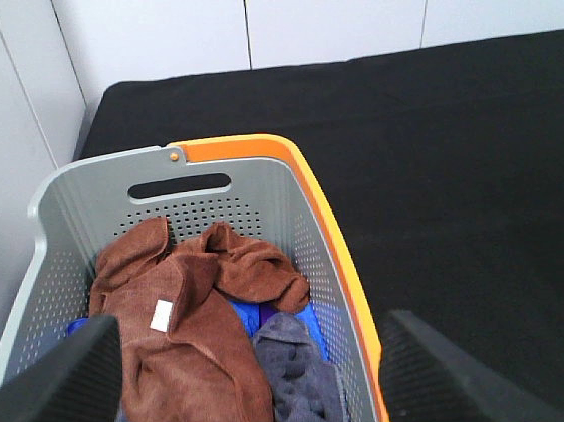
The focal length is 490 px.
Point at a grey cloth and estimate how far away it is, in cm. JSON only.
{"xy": [307, 401], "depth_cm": 39.2}
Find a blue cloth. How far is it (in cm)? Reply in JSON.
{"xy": [246, 317], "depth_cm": 50.5}
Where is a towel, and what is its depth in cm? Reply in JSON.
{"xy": [192, 361], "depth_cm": 41.4}
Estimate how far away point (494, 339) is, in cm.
52.3
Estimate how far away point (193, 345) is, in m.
0.412
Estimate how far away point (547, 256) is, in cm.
60.7
